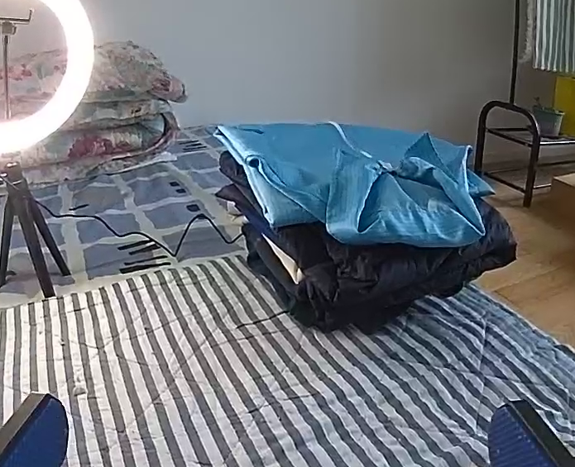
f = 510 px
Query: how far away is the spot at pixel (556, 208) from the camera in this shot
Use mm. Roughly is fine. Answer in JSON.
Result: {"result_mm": 2042}
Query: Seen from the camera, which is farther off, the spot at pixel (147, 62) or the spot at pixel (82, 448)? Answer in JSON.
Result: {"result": "spot at pixel (147, 62)"}
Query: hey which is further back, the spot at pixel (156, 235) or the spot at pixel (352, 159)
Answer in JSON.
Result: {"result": "spot at pixel (156, 235)"}
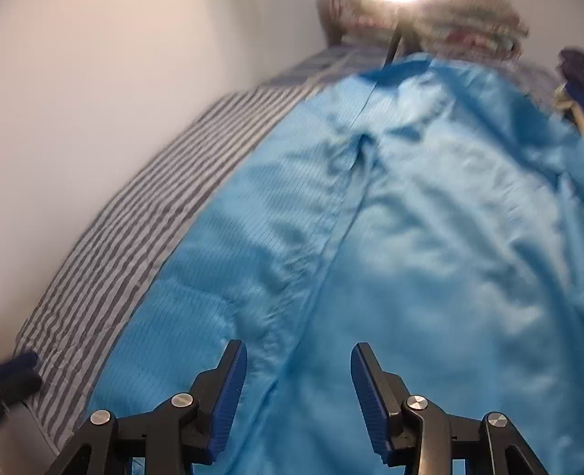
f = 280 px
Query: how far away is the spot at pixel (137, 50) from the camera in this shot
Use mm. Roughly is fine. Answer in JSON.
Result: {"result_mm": 387}
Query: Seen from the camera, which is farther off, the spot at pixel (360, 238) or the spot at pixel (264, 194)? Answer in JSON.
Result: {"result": "spot at pixel (264, 194)"}
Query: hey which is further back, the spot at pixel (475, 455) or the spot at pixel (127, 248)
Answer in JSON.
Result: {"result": "spot at pixel (127, 248)"}
